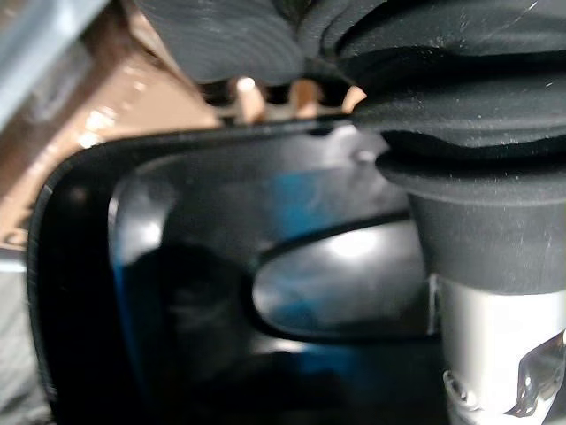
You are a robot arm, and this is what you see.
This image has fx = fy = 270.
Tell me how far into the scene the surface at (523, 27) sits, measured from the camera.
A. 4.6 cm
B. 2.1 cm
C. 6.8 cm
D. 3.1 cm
A
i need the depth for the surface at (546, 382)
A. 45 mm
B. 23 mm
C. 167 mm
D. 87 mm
D
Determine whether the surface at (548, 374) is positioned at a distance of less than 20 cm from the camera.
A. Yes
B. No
A
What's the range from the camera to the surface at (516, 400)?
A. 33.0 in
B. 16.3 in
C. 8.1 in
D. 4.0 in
D
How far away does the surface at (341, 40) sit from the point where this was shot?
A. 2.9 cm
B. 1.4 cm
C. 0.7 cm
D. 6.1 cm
D
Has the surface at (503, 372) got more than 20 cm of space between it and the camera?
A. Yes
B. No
B
